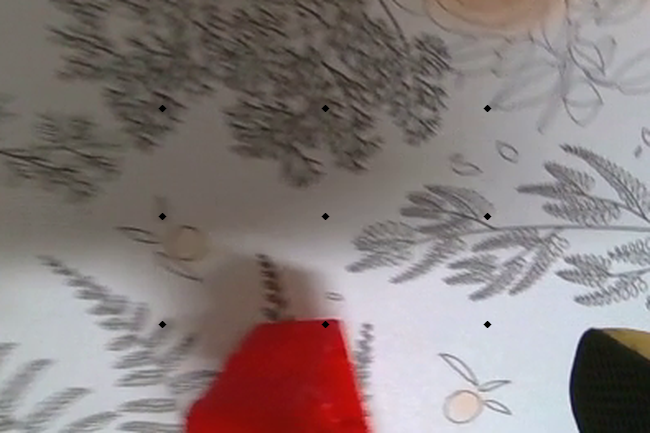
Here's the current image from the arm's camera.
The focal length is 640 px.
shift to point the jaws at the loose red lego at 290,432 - 0.5 cm to the right and 2.0 cm down
